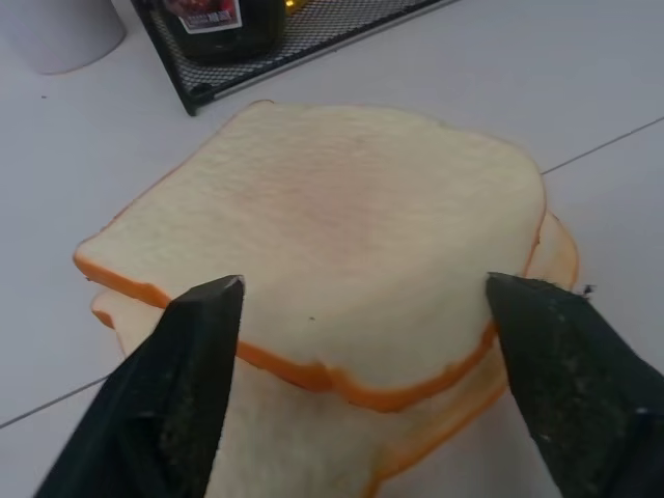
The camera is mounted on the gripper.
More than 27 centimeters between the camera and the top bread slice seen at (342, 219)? No.
